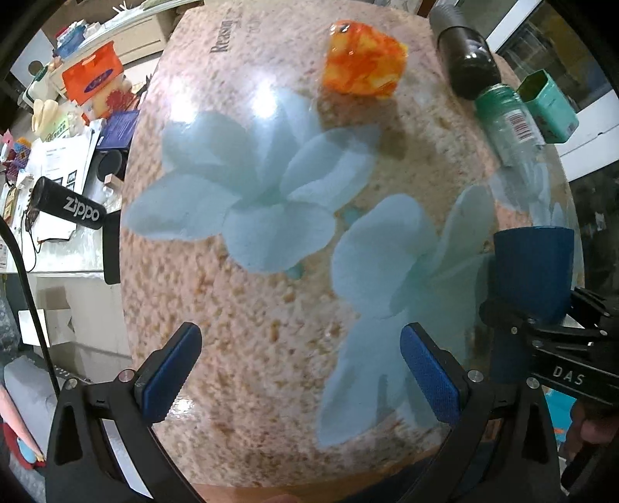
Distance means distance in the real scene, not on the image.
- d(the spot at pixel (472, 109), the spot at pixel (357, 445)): 14 inches
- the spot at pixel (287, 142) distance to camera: 6 inches
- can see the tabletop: yes
